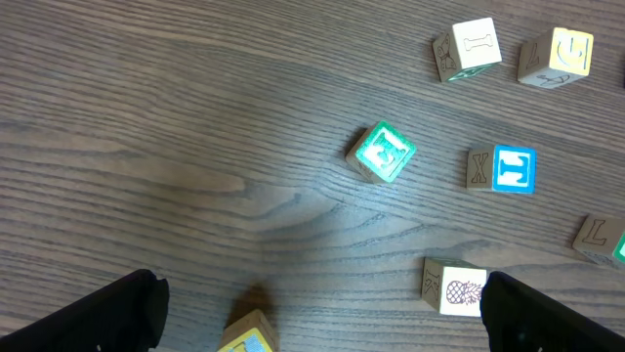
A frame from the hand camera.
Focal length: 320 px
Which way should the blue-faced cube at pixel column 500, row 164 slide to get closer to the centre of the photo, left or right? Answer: Left.
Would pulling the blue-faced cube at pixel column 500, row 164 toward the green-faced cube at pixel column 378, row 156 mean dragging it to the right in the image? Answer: No.
